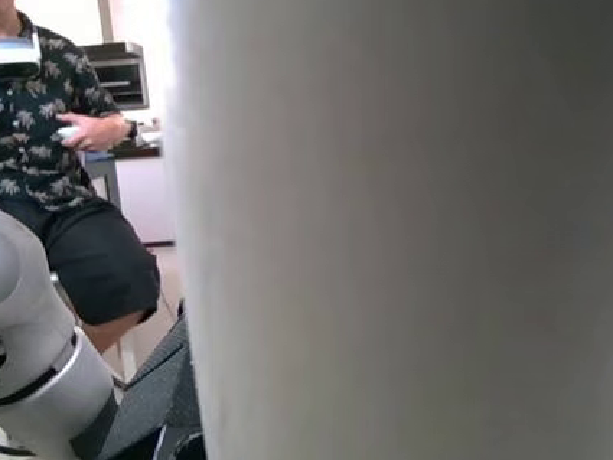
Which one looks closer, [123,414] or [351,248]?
[351,248]

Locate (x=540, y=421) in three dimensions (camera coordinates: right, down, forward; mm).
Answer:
(21, 17, 53)

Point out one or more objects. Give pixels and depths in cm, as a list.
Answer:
- seated person (13, 142): 114.9 cm

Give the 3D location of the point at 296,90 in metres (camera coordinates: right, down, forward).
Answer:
(-0.001, -0.011, 0.044)

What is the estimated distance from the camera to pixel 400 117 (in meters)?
0.042

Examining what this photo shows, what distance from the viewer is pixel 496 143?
42 millimetres

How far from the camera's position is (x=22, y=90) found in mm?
1153

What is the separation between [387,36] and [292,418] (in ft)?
0.119

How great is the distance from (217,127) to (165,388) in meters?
0.039

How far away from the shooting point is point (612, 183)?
1.71 inches

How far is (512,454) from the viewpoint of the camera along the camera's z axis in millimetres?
55

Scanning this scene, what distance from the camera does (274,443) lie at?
0.194 ft

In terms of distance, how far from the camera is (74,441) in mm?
356

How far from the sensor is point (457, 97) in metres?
0.041

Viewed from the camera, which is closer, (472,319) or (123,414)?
(472,319)

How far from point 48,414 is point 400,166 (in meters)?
0.354

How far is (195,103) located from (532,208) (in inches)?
1.14
